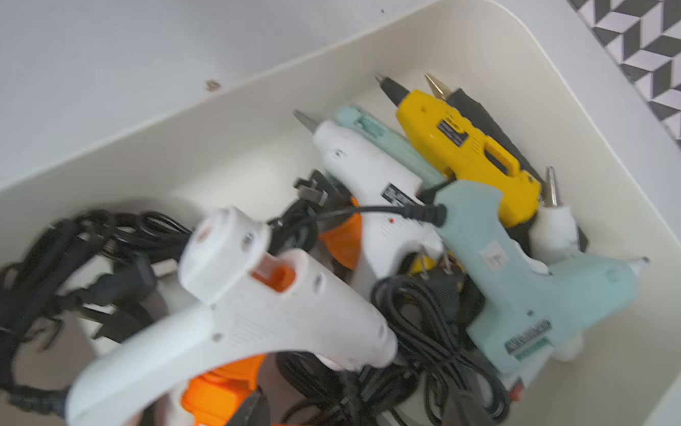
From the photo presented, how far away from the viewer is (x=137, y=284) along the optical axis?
0.545ft

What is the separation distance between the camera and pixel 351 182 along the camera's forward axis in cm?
19.9

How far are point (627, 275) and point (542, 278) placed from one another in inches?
2.04

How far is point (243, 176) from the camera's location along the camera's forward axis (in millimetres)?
233

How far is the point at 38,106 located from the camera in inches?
8.05

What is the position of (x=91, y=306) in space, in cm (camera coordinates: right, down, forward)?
(-13.5, 4.7, 17.8)

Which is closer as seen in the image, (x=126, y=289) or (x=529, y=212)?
(x=126, y=289)

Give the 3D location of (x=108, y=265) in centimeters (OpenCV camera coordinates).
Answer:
(-13.6, 2.9, 19.2)

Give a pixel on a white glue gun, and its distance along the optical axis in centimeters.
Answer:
(245, 315), 13.1 centimeters

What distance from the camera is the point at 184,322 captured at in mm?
134

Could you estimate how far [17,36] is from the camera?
210 millimetres

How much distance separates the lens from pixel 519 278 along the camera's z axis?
0.611ft

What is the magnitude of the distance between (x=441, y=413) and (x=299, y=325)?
100mm

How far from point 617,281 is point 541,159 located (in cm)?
8.0

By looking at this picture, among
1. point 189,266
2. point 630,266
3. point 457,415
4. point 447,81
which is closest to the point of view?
point 457,415

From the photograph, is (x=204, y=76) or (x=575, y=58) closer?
(x=204, y=76)

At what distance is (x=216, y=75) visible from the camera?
0.801 feet

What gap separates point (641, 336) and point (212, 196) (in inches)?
10.63
